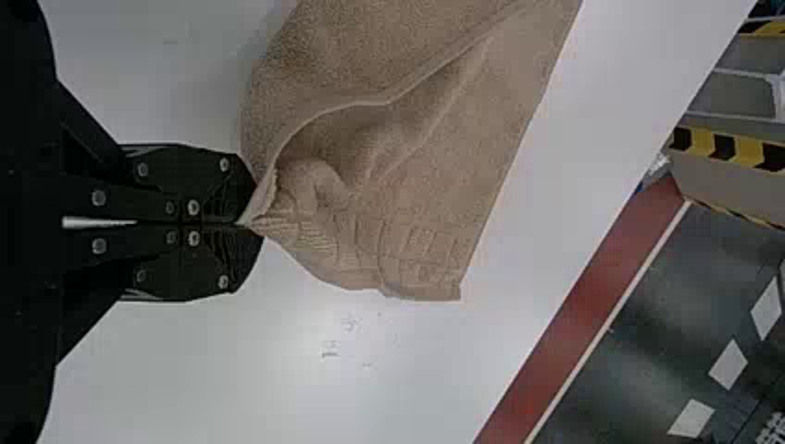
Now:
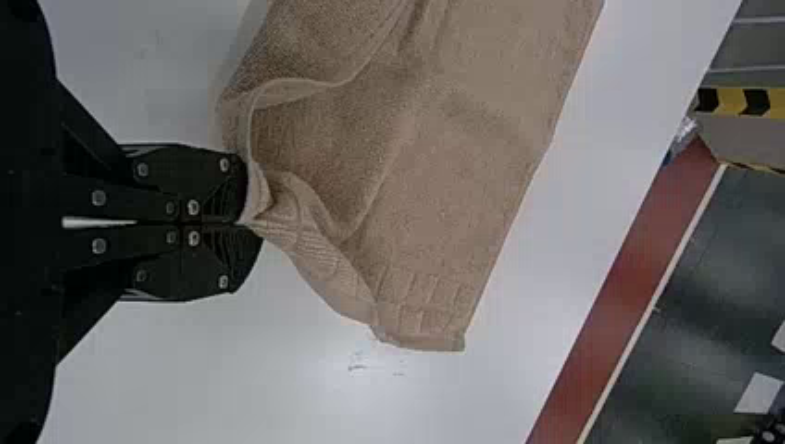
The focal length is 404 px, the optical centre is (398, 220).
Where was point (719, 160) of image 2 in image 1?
[684, 196]
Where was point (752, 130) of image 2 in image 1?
[718, 173]
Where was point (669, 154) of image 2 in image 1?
[641, 184]
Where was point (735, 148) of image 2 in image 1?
[700, 187]
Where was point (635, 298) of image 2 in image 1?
[592, 318]
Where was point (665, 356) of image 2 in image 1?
[612, 375]
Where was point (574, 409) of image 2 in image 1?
[522, 417]
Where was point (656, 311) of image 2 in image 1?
[609, 332]
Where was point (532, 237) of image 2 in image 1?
[506, 251]
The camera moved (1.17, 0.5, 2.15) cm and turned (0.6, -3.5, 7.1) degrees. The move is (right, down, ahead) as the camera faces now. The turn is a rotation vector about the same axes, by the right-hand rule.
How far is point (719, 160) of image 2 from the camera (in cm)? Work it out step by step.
In image 1: (684, 196)
Lens distortion: small
Corrected for the turn = (684, 196) rotated by (-0.6, 3.5, -7.1) degrees = (717, 161)
Parallax in x = 717 - 719 = -2 px, too small to triangulate
Depth ≈ 245.6 cm
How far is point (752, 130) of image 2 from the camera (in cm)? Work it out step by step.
In image 1: (718, 173)
Lens distortion: small
Corrected for the turn = (718, 173) rotated by (-0.6, 3.5, -7.1) degrees = (751, 132)
Parallax in y = 132 - 130 = 2 px, too small to triangulate
Depth ≈ 195.8 cm
